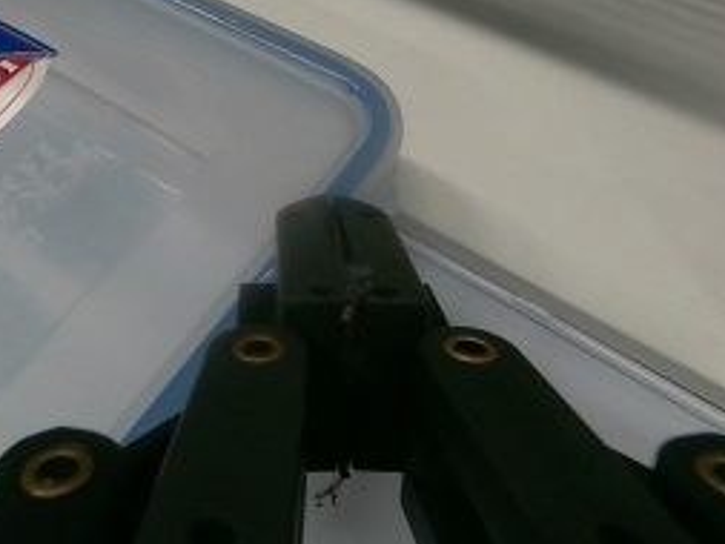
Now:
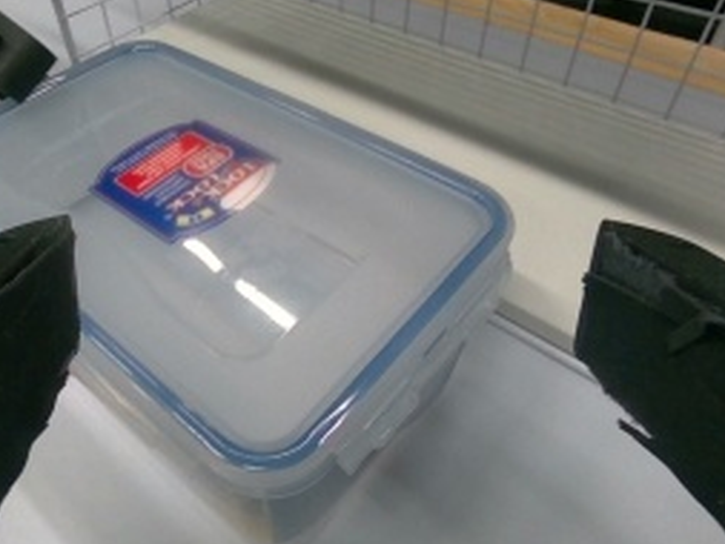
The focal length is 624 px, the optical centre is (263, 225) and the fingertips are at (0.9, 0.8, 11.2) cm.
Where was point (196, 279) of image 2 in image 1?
out of view
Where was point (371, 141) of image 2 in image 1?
[201, 7]
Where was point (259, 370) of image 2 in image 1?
out of view
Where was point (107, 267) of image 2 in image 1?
out of view
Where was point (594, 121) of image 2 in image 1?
out of view
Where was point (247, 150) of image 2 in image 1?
[11, 38]
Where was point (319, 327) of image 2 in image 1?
[89, 341]
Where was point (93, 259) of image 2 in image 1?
out of view
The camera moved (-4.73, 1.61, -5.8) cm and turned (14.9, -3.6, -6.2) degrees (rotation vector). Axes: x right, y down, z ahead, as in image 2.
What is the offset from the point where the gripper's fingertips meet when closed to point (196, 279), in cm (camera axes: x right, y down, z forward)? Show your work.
In image 1: out of view, so can't triangulate
Depth: about 18.0 cm
Right of the camera = (x - centre x) * depth / focal length = (196 - 263) * 18.0 / 624 = -1.9 cm
Down from the camera = (y - centre y) * depth / focal length = (279 - 225) * 18.0 / 624 = 1.6 cm
From the fingertips = (right, down, depth) - fingertips = (-1.9, 1.6, 18.0) - (0.9, 0.8, 11.2) = (-2.8, 0.8, 6.8) cm
Between the fingers? no
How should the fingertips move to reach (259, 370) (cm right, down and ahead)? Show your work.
In image 1: out of view, so can't triangulate
Depth: about 15.6 cm
Right of the camera = (x - centre x) * depth / focal length = (259 - 263) * 15.6 / 624 = -0.1 cm
Down from the camera = (y - centre y) * depth / focal length = (370 - 225) * 15.6 / 624 = 3.6 cm
From the fingertips = (right, down, depth) - fingertips = (-0.1, 3.6, 15.6) - (0.9, 0.8, 11.2) = (-1.0, 2.8, 4.4) cm
Between the fingers? no
